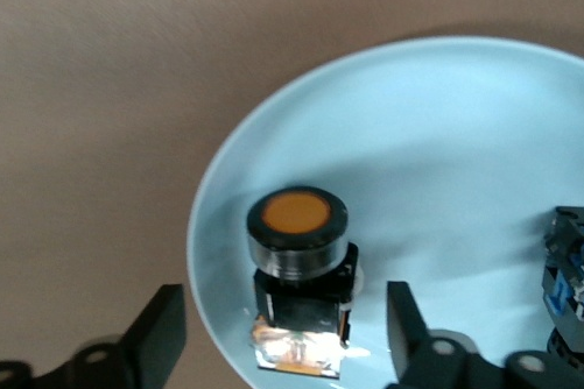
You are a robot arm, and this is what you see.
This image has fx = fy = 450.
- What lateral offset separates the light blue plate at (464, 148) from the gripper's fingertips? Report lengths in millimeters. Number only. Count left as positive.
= -61
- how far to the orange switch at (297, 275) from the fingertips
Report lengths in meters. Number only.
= 0.026
